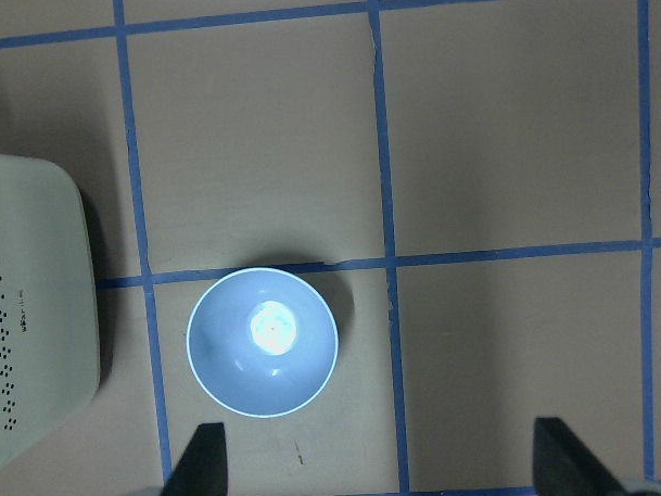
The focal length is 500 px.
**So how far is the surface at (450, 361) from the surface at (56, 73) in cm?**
About 47.2 cm, straight-line.

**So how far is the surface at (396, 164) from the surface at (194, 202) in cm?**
About 19.8 cm, straight-line.

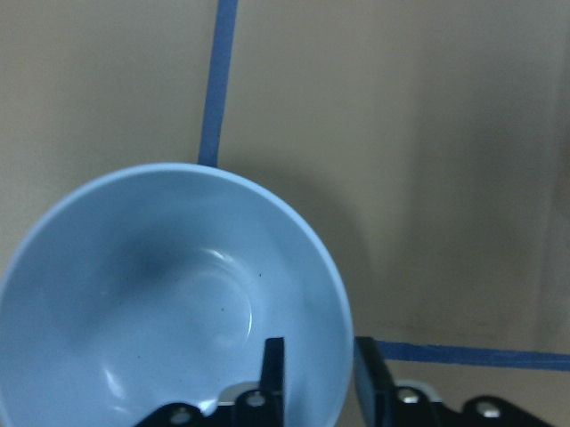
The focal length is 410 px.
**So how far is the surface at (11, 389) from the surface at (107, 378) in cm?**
About 4.4 cm, straight-line.

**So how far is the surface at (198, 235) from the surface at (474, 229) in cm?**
About 14.6 cm, straight-line.

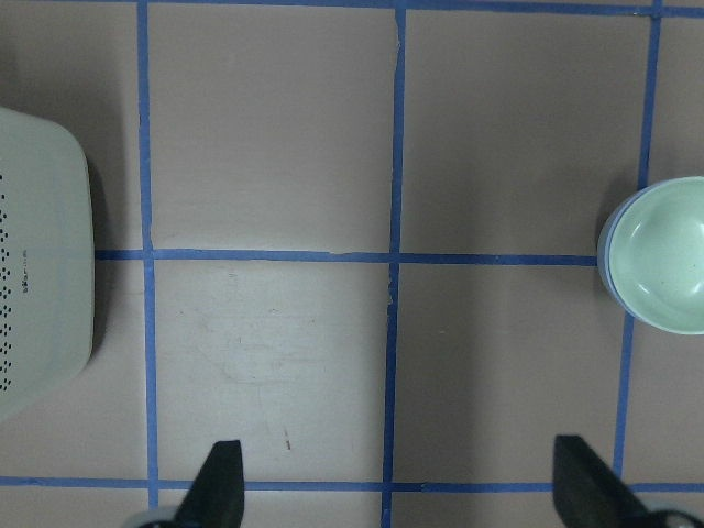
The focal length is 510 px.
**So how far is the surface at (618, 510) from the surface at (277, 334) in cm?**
About 42.0 cm, straight-line.

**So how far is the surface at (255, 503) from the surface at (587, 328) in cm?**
About 38.5 cm, straight-line.

